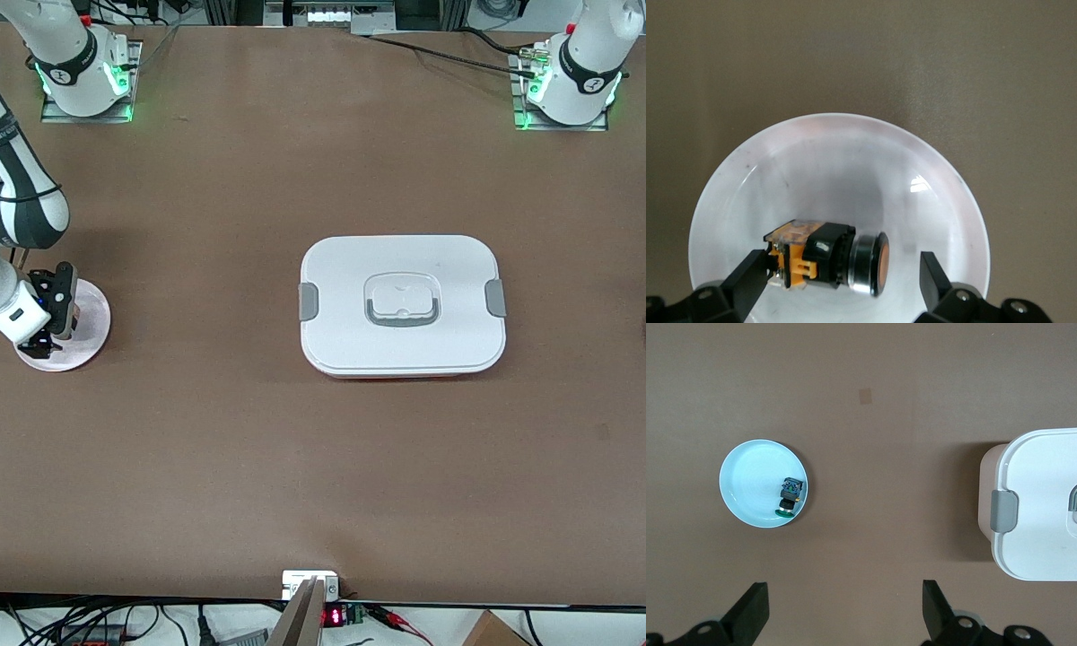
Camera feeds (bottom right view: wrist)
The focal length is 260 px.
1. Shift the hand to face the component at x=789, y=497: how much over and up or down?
5.5 inches left, then 0.4 inches up.
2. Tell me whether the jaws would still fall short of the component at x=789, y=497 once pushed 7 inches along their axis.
Yes.
